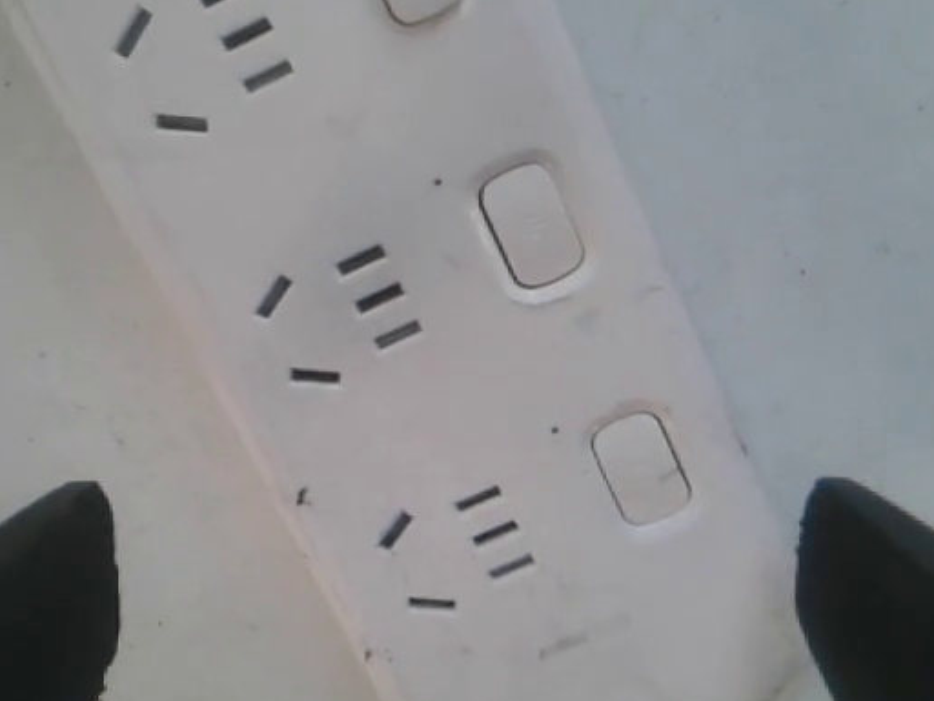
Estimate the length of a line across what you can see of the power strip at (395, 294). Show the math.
Physical size ≈ 7.0 cm
Opposite edges: (220, 391), (621, 171)
Apparent size = √((621 − 220)² + (391 − 171)²) = 457 px
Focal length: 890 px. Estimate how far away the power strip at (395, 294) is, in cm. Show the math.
Depth = focal length × physical size / apparent size = 890 × 7.0 / 457 = 13.6 cm
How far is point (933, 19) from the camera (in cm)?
15.0
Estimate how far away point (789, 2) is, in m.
0.150
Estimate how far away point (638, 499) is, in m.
0.140
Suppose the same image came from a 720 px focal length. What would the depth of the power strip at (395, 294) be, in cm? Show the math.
Depth = focal length × physical size / apparent size = 720 × 7.0 / 457 = 11.0 cm
